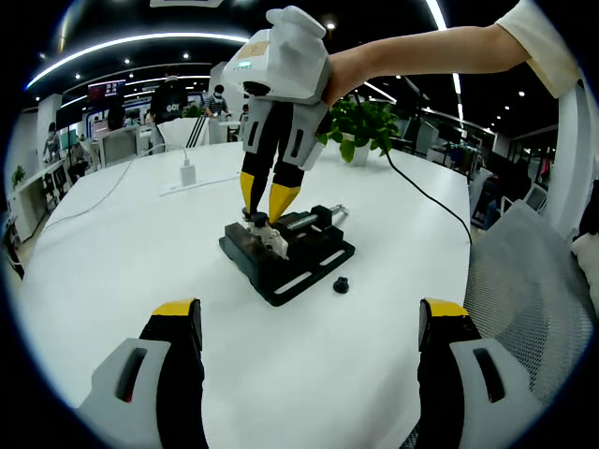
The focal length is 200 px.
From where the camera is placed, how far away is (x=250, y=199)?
0.21m

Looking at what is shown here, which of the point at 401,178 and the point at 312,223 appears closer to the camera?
the point at 312,223

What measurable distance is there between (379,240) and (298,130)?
23.0cm

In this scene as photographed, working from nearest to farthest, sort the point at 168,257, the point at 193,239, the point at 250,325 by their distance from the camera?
1. the point at 250,325
2. the point at 168,257
3. the point at 193,239

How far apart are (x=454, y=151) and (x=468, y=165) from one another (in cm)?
50.6

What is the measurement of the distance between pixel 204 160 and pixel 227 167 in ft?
0.55

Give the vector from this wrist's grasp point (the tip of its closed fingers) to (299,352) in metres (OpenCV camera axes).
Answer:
(-0.011, 0.060, 0.029)

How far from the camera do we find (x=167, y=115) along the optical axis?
1480 millimetres

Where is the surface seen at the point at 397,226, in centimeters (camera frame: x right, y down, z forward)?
(17.9, 1.9, 36.6)

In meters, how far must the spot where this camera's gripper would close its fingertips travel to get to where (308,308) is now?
0.08

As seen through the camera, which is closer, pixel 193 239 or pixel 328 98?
pixel 328 98

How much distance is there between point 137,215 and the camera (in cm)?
28.7

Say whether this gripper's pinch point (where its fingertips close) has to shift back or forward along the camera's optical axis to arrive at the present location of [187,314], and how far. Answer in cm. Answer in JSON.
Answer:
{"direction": "back", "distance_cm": 3.7}

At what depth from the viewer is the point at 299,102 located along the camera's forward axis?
0.516 feet

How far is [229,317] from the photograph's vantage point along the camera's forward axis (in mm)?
165

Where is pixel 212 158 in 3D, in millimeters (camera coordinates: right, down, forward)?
(-370, -230, 689)

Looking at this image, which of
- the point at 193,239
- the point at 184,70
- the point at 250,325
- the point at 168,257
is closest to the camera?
the point at 250,325

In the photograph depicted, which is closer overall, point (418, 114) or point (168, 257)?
point (168, 257)

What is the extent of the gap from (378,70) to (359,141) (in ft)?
1.87

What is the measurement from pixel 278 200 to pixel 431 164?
1.59m

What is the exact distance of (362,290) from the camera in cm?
21.8

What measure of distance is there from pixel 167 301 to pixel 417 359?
0.27 meters

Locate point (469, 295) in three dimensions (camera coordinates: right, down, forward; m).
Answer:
(0.268, 0.129, 0.226)

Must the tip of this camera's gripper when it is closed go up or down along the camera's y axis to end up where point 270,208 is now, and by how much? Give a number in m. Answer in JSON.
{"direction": "up", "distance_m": 0.068}

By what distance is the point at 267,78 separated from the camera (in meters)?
0.11

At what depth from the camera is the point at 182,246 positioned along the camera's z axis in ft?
0.80

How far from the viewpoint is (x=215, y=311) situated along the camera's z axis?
16.7 cm
